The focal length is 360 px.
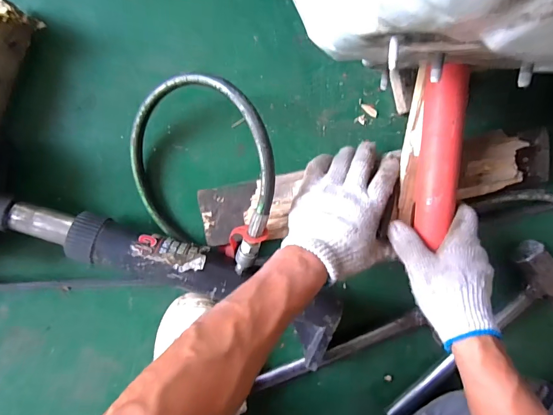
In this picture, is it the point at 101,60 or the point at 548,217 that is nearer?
the point at 101,60

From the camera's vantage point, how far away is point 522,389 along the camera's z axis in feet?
1.015

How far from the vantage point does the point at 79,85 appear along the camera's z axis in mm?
456

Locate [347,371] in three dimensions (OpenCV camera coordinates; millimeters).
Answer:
(110, 252, 560)

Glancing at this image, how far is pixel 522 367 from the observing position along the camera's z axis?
604 mm

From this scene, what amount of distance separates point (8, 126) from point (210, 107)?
241 millimetres

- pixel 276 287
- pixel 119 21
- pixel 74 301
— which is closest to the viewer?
pixel 276 287

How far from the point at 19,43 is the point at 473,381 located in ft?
1.978

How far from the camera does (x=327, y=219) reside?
0.387 meters

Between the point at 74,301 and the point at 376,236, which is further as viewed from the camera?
the point at 74,301

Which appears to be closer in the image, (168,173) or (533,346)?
(168,173)

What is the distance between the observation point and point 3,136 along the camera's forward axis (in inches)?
17.09

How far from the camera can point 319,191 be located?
1.298ft

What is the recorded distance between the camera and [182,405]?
0.241 m

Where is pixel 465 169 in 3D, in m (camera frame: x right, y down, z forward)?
(0.227, -0.045, 0.437)

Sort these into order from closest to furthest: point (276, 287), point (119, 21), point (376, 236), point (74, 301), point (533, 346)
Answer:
point (276, 287) → point (376, 236) → point (119, 21) → point (74, 301) → point (533, 346)

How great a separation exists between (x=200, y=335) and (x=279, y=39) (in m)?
0.368

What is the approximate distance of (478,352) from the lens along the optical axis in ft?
1.073

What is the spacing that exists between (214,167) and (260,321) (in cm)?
24.2

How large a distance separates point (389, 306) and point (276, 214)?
0.221 m

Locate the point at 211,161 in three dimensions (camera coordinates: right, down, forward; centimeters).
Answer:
(-8.6, -6.1, 48.6)

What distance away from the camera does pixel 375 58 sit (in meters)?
0.405

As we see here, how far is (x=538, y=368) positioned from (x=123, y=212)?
2.253 feet
